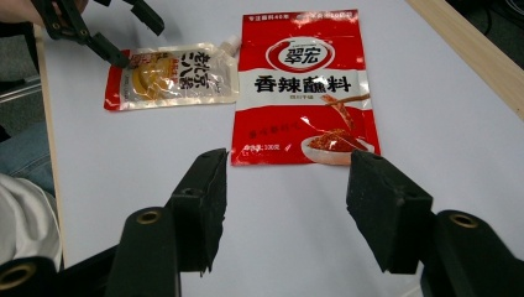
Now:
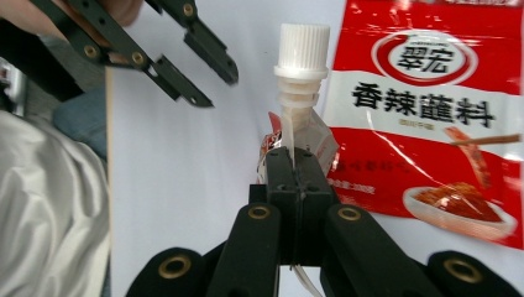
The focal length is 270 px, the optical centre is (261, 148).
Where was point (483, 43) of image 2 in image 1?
[337, 41]
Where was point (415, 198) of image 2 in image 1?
[309, 146]
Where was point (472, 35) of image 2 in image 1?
[330, 36]
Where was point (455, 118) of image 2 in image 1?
[327, 89]
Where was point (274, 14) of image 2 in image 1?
[189, 38]
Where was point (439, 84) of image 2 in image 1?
[313, 70]
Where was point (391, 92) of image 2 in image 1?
[282, 79]
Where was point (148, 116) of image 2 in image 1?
[90, 129]
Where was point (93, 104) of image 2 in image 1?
[30, 140]
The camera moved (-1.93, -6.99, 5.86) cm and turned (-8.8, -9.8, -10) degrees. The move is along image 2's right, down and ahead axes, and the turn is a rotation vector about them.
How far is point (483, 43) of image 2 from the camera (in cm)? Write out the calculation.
Match in image 1: (337, 41)
Lens distortion: small
Corrected for the turn = (337, 41) rotated by (8.8, 9.8, 10) degrees = (423, 1)
Disparity in x = 423 - 483 = -60 px
Pixels from centre = 423 - 261 = 162 px
Depth = (focal length * move right - pixels from centre * move ahead) / disparity = (270 * (-1.93) - 162 * 5.86) / (-60) = (-521.1 - 949.32) / (-60) = -1470.42 / (-60) = 24.5 cm
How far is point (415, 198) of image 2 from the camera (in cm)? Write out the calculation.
Match in image 1: (309, 146)
Lens distortion: small
Corrected for the turn = (309, 146) rotated by (8.8, 9.8, 10) degrees = (363, 116)
Disparity in y = 116 - 198 = -82 px
Pixels from centre = 116 - 148 = -32 px
Depth = (focal length * move down - pixels from centre * move ahead) / disparity = (270 * (-6.99) - (-32) * 5.86) / (-82) = (-1887.3 - (-187.52)) / (-82) = -1699.78 / (-82) = 20.7 cm
